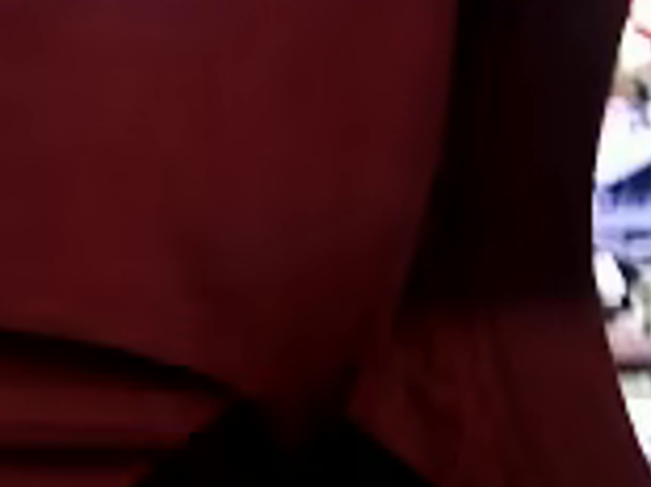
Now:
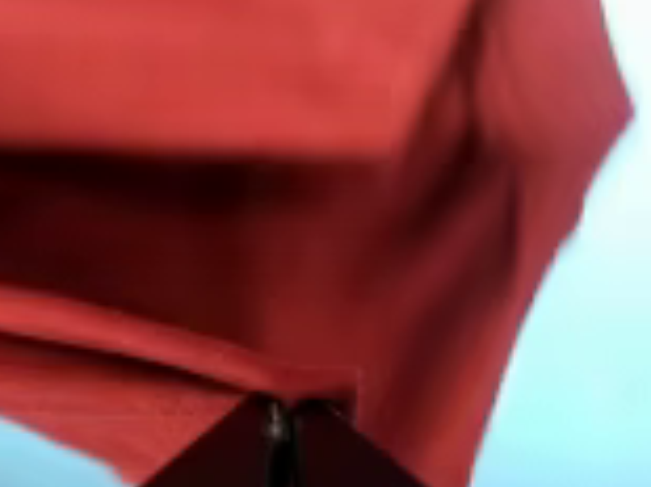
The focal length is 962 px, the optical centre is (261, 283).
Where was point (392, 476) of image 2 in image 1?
on the gripper
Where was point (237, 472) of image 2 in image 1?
on the gripper
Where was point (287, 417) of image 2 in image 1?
on the gripper
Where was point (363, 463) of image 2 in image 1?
on the gripper
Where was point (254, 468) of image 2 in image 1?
on the gripper
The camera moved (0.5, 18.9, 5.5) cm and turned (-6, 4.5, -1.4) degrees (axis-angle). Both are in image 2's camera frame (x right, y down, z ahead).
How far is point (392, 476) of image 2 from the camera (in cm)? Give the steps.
In image 1: it moves with the camera, so can't triangulate
Depth by eye ~ 12.6 cm
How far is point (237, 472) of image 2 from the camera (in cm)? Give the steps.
In image 1: it moves with the camera, so can't triangulate
Depth by eye ~ 12.7 cm
